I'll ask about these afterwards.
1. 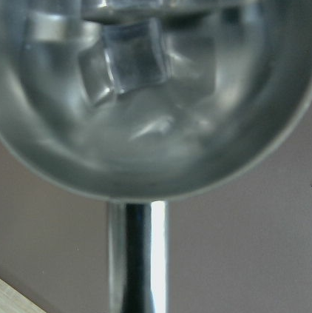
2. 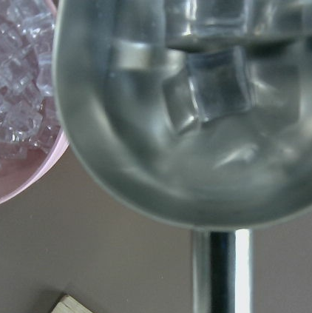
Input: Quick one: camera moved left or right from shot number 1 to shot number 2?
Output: left
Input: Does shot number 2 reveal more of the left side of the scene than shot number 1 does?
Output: yes
